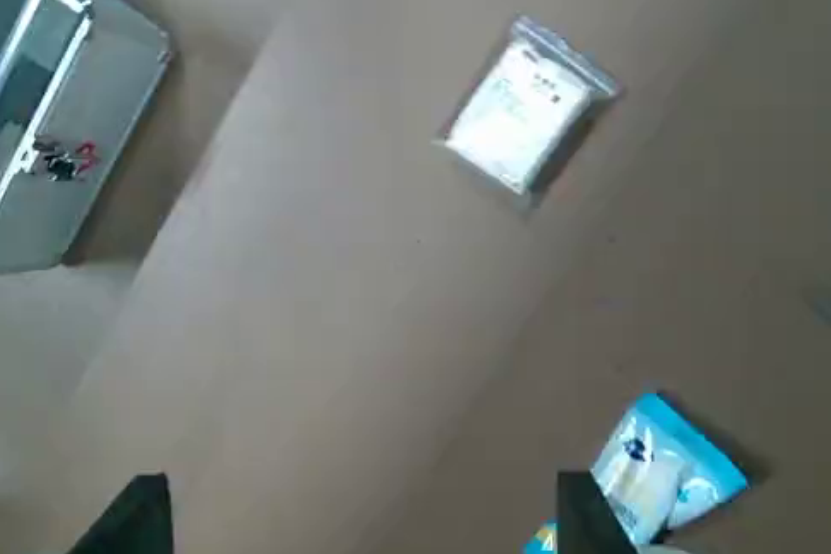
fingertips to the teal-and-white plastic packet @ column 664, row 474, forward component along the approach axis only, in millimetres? 343
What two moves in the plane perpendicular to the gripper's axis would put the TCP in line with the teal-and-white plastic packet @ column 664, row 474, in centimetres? 20.9 to the right and 16.5 down
